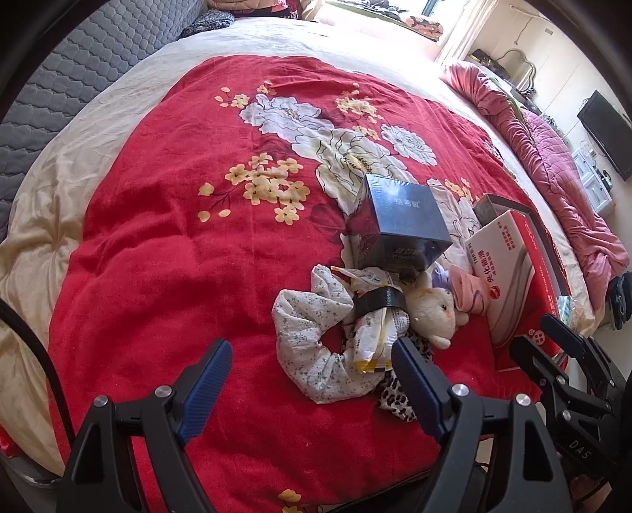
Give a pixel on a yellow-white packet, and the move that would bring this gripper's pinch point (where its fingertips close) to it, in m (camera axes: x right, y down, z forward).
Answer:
(375, 316), offset (0.046, -0.005, 0.041)

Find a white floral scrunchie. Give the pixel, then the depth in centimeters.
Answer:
(312, 339), 15.8 centimeters

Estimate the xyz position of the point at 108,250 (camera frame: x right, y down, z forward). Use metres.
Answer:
(-0.192, -0.024, 0.166)

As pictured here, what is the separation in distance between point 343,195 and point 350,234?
1.98 inches

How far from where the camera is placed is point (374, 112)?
37.6 cm

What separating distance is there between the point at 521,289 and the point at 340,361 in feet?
0.71

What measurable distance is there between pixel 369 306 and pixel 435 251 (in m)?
0.08

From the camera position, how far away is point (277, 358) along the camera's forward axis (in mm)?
162

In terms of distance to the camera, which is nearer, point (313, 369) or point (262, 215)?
point (313, 369)

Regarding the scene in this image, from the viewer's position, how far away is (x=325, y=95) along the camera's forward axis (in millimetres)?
361

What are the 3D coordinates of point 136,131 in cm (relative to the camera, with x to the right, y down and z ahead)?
(-23.2, -18.9, 21.0)

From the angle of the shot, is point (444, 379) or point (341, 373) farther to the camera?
point (341, 373)

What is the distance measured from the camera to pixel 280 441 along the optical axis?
0.482ft

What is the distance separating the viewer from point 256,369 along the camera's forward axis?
16.8cm

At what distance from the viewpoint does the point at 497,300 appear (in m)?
0.23

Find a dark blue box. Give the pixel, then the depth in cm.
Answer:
[403, 225], 18.6 cm

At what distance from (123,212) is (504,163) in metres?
0.82

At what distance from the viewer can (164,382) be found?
143 millimetres

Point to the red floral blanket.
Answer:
(166, 253)

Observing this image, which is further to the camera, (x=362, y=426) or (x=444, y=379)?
(x=362, y=426)

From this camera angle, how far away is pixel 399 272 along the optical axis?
0.756ft
